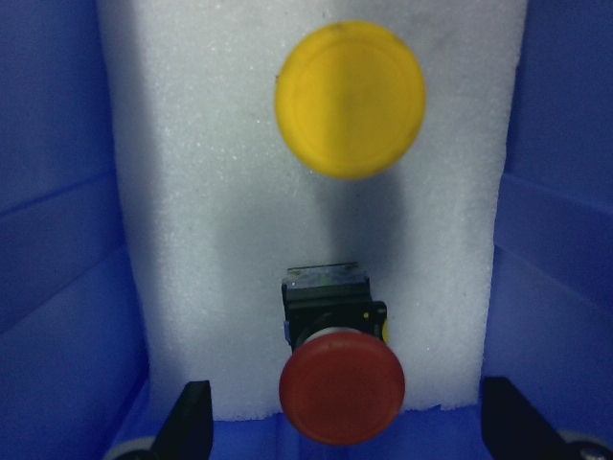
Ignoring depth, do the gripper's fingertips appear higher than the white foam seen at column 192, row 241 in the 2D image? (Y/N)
N.
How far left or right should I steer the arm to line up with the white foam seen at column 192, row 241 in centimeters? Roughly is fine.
Left by 6 cm.
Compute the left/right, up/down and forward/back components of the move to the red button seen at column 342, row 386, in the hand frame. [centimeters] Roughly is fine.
Left by 0 cm, up by 1 cm, back by 3 cm.
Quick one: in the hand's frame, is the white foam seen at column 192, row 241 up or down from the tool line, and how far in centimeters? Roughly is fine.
Up by 5 cm.
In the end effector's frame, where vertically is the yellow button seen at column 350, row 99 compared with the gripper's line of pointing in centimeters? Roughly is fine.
Up by 10 cm.
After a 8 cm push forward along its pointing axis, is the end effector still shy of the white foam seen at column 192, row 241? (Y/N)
N.
